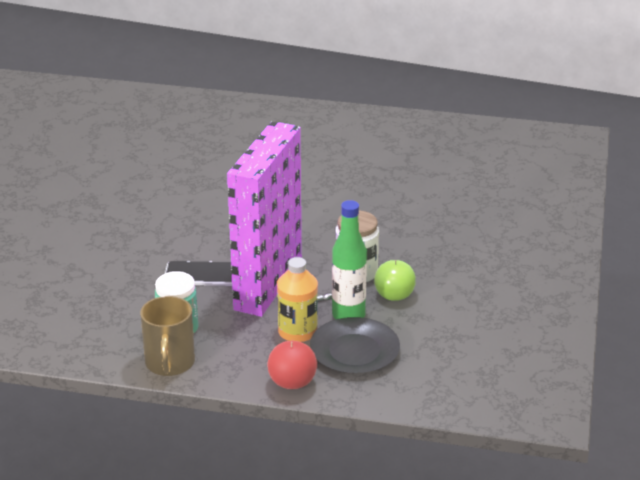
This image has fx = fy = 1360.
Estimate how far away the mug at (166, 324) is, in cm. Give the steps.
Actual span ≈ 13.4 cm
Edges: (164, 296), (171, 375)
Apparent span = √((171 − 164)² + (375 − 296)²) = 79 px
Depth = focal length × actual span ÷ apparent span = 1360 × 13.4 ÷ 79 = 230.7 cm
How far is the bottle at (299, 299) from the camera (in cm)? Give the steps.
Actual span ≈ 6.7 cm
Edges: (278, 299), (317, 299)
Apparent span = 317 − 278 = 39 px
Depth = focal length × actual span ÷ apparent span = 1360 × 6.7 ÷ 39 = 233.6 cm
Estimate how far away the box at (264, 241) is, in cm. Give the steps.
Actual span ≈ 32.2 cm
Edges: (263, 131), (265, 310)
Apparent span = √((265 − 263)² + (310 − 131)²) = 179 px
Depth = focal length × actual span ÷ apparent span = 1360 × 32.2 ÷ 179 = 244.6 cm
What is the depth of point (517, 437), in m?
2.169
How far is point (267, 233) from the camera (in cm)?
237.6
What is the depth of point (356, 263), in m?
2.351
